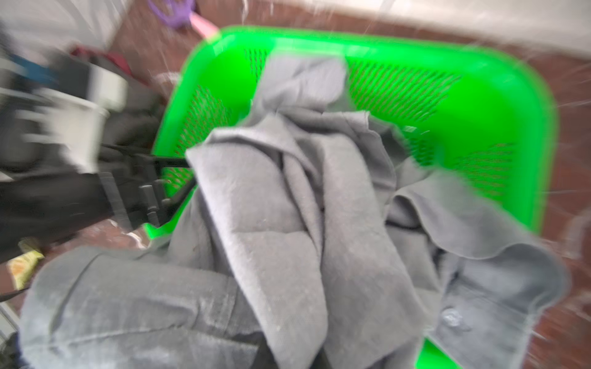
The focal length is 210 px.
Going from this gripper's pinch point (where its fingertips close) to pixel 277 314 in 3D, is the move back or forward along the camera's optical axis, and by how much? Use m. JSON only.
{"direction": "back", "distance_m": 0.021}

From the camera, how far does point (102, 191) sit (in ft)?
0.613

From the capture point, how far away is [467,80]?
0.688 ft

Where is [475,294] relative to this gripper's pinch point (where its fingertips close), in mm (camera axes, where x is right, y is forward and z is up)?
(153, 73, -31)

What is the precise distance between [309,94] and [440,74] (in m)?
0.137

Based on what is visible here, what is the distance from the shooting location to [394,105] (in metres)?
0.266

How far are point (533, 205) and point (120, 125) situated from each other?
1.671 ft

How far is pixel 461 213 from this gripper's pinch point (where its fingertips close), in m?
0.165

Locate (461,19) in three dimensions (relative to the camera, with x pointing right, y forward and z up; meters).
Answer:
(0.259, 0.311, 0.233)

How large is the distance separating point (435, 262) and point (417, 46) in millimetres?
194

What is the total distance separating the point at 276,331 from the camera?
0.070 m

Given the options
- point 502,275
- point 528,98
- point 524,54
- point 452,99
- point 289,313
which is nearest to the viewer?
point 289,313

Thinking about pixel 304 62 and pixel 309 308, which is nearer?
pixel 309 308

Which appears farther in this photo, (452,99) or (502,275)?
(452,99)

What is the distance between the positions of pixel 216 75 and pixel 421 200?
29.2cm

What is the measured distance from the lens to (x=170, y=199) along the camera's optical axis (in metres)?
0.212

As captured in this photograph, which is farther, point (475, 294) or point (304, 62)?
point (304, 62)

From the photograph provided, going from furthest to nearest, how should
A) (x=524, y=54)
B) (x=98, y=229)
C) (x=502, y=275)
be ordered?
(x=98, y=229) > (x=524, y=54) > (x=502, y=275)

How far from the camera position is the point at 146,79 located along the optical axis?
42.5 cm

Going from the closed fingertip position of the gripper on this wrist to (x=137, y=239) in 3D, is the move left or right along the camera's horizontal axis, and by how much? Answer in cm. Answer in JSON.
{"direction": "left", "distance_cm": 26.4}

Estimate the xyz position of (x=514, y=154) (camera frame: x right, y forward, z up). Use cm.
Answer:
(20.6, 18.9, 2.7)

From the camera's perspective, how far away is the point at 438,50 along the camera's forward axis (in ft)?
0.672

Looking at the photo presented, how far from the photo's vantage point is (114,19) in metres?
0.522

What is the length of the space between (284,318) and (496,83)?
0.270 m

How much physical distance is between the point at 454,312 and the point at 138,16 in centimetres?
71.5

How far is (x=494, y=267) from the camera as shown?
0.161m

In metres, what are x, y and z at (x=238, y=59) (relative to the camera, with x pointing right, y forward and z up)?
(-0.069, 0.288, 0.164)
